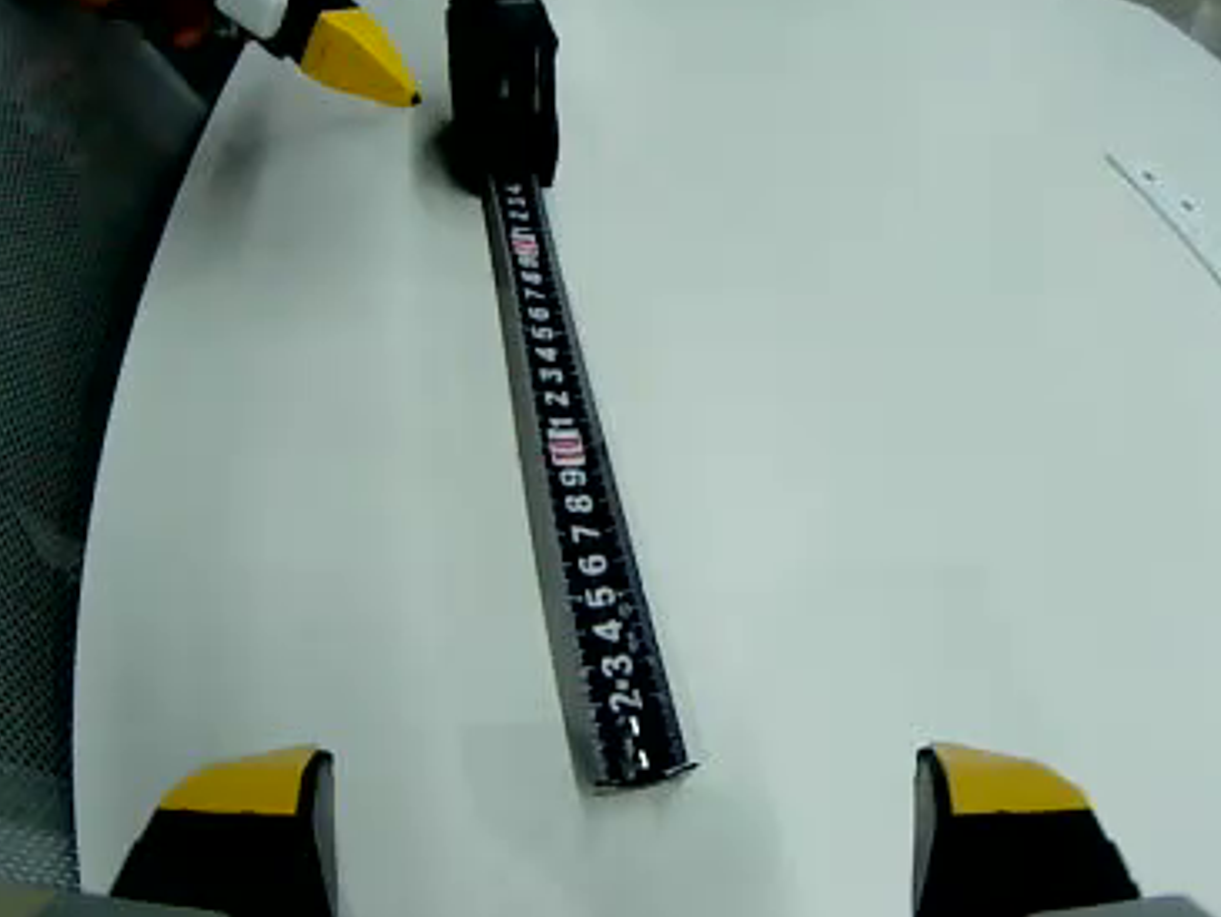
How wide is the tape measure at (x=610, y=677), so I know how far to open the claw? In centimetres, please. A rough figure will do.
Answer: about 3 cm
